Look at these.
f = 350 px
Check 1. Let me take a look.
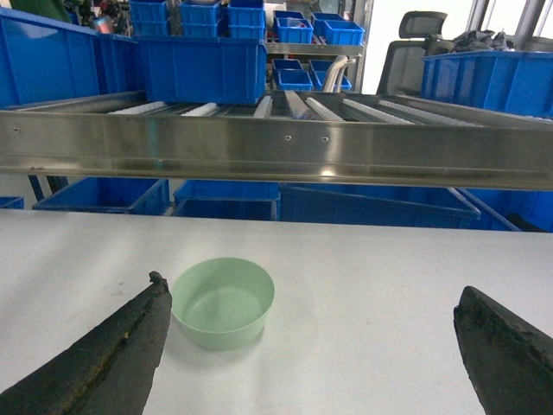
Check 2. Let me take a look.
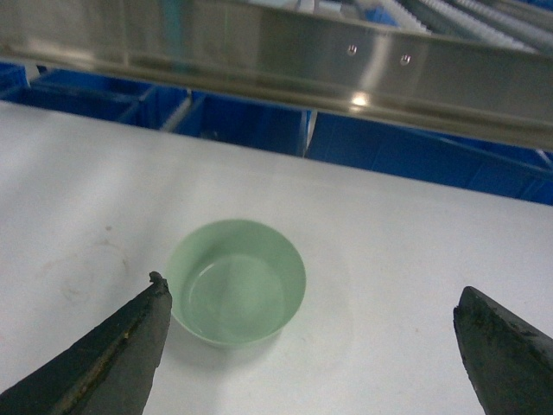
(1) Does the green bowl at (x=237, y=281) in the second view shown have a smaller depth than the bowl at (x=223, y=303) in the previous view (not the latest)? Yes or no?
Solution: Yes.
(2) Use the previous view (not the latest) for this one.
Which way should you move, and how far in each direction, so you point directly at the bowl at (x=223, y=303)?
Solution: Left by 91 millimetres and down by 247 millimetres.
